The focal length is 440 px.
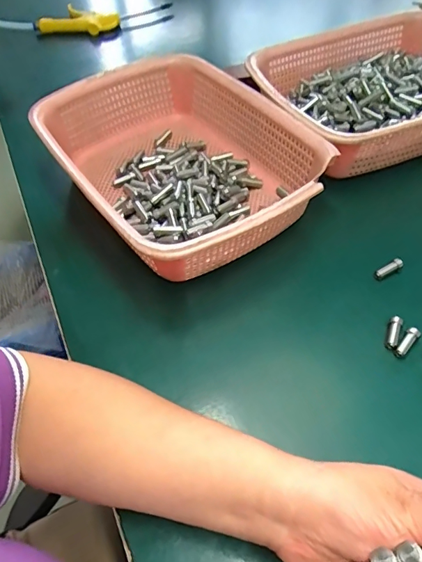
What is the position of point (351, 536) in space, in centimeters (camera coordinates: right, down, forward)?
(6.8, 12.4, 21.1)

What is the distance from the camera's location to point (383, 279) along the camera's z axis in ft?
1.289

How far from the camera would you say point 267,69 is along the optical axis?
21.05 inches

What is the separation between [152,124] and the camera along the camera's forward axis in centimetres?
55.2

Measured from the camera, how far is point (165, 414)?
0.274 meters

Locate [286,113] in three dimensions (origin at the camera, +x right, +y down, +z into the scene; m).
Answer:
(0.076, -0.168, 0.437)

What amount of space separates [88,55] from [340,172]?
52.6cm

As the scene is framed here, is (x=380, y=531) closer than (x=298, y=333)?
Yes

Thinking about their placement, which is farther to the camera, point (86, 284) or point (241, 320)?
point (86, 284)

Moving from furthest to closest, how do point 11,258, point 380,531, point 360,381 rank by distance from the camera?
point 11,258 > point 360,381 > point 380,531

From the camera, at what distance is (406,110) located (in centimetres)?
48.7

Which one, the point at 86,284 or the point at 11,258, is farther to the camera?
the point at 11,258

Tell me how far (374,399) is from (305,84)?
386mm

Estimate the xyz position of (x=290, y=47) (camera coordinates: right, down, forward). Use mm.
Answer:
(97, -285, 533)

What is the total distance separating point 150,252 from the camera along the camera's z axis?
1.100 ft

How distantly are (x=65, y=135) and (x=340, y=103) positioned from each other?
313mm

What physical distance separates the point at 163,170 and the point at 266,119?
0.128 meters

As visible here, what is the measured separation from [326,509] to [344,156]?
331mm

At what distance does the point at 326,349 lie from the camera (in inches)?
14.04

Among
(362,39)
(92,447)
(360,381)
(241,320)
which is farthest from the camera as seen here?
(362,39)

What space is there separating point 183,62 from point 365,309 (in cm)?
33.8

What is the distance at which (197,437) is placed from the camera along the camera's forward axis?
258 millimetres

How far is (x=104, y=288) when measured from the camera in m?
0.414
